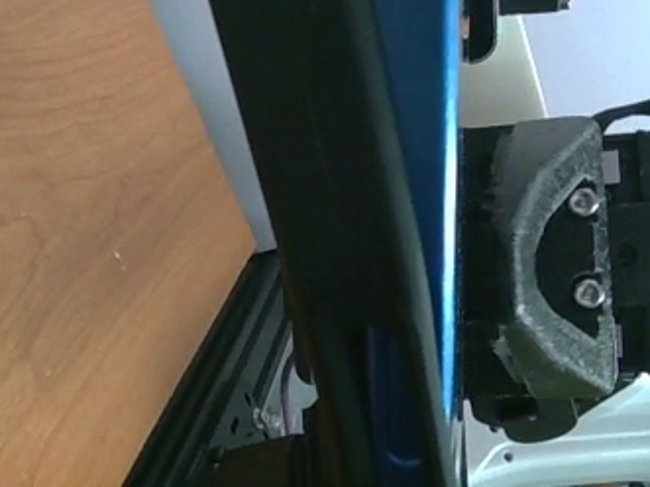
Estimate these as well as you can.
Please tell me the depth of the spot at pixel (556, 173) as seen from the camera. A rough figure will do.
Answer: 15 cm
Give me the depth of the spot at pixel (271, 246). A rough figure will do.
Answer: 75 cm
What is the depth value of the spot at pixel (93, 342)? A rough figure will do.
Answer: 44 cm
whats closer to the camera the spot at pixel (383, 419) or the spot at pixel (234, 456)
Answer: The spot at pixel (383, 419)
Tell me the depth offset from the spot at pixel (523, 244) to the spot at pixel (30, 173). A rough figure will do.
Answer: 30 cm
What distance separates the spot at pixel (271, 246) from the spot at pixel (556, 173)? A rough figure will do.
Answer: 60 cm
